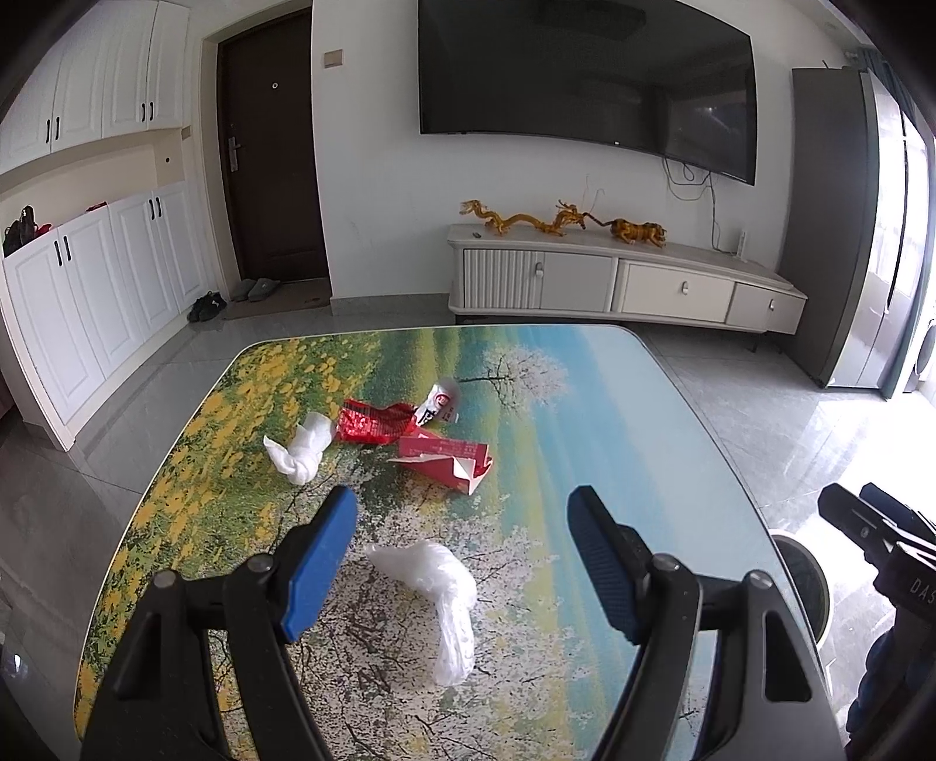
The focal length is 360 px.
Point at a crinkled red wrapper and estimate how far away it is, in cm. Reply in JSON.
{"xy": [362, 424], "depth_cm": 31.6}
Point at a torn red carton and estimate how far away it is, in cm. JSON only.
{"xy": [456, 463], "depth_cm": 25.2}
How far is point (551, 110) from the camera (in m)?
1.051
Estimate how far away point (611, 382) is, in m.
0.386
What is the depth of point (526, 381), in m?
0.390
